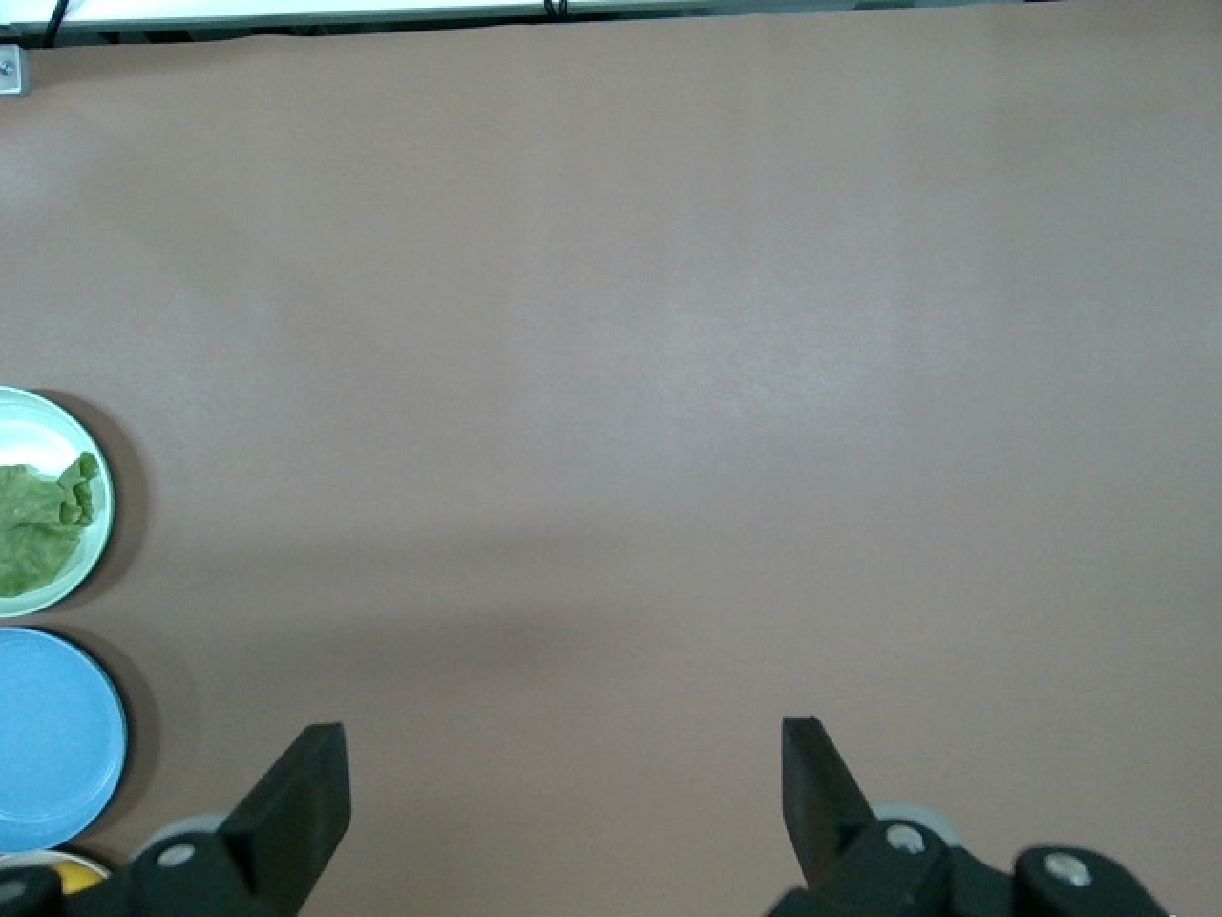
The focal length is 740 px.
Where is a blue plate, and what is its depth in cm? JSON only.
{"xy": [62, 707], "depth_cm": 65.2}
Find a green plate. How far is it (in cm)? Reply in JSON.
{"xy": [44, 438], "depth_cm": 64.2}
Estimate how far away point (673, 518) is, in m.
0.638
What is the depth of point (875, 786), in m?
0.638
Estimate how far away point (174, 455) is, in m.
0.648
